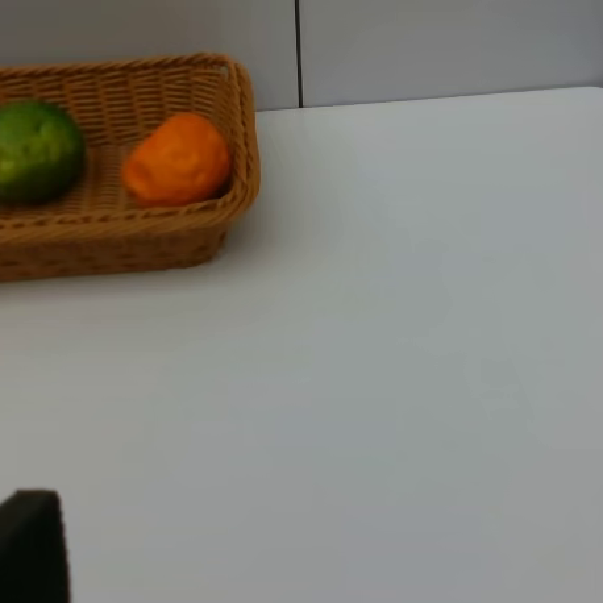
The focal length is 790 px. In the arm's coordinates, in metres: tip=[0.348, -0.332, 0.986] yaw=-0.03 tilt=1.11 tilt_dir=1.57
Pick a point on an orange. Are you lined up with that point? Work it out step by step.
Orange: pixel (178, 167)
Where the gripper would land, going straight down: below the image
Offset right in the image ≈ -0.098 m
Offset up in the image ≈ 0.357 m
Image right, in the arm's axes = (cos(yaw), sin(yaw)) = (cos(-0.03), sin(-0.03)) = (1.000, -0.030)
Image up, in the arm's axes = (-sin(yaw), cos(yaw)) = (0.030, 1.000)
Move = offset right × image right + offset up × image up = -0.098 × (1.000, -0.030) + 0.357 × (0.030, 1.000) = (-0.087, 0.360) m
New position = tip + move = (0.348, -0.332) + (-0.087, 0.360) = (0.261, 0.028) m
Length of the move = √((-0.087)² + 0.360²) = 0.370 m
Lined up (within 0.02 m)? 0.370 ≥ 0.02, so no
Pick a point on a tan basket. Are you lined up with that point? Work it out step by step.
Tan basket: pixel (94, 231)
Where the gripper would land, going straight down: below the image
Offset right in the image ≈ -0.145 m
Offset up in the image ≈ 0.305 m
Image right, in the arm's axes = (cos(yaw), sin(yaw)) = (cos(-0.03), sin(-0.03)) = (1.000, -0.030)
Image up, in the arm's axes = (-sin(yaw), cos(yaw)) = (0.030, 1.000)
Move = offset right × image right + offset up × image up = -0.145 × (1.000, -0.030) + 0.305 × (0.030, 1.000) = (-0.136, 0.309) m
New position = tip + move = (0.348, -0.332) + (-0.136, 0.309) = (0.212, -0.023) m
Length of the move = √((-0.136)² + 0.309²) = 0.338 m
Lined up (within 0.02 m)? 0.338 ≥ 0.02, so no
